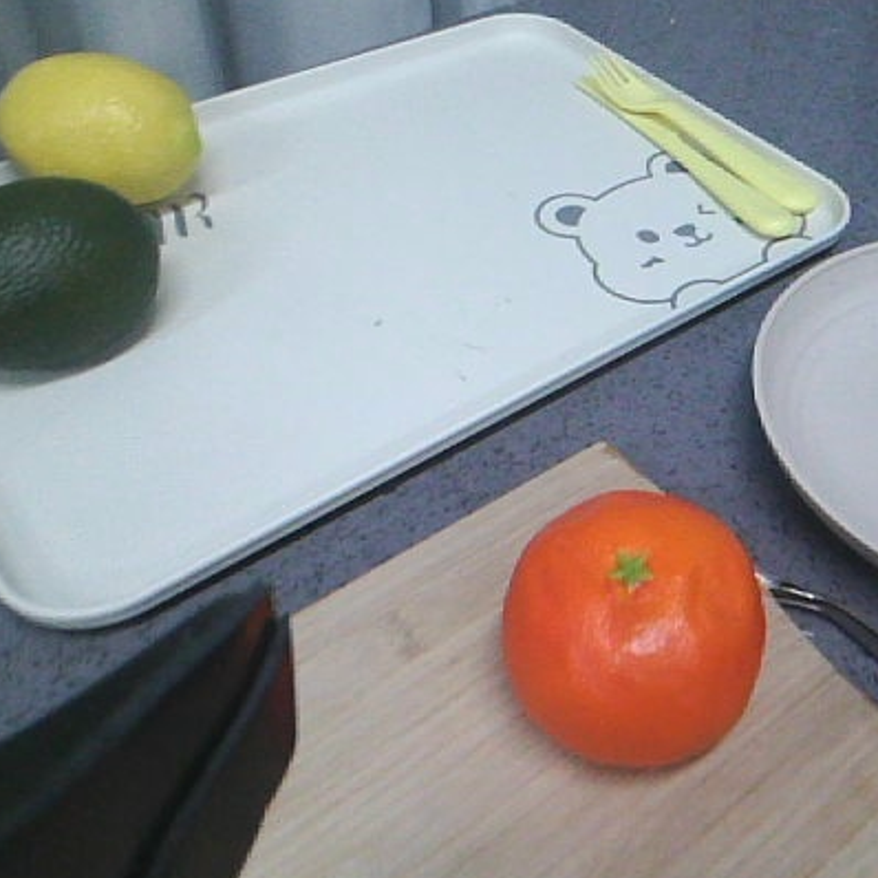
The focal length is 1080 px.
> In the wrist camera image, does the lemon need to be moved right or left to be at the bear drawing?
Right.
> Would a person carrying the lemon over to the orange @ x=634, y=625 have to move it toward the right or the left side of the photo?
Right.
> Is the orange @ x=634, y=625 skinnier than 4cm? (Y/N)
N.
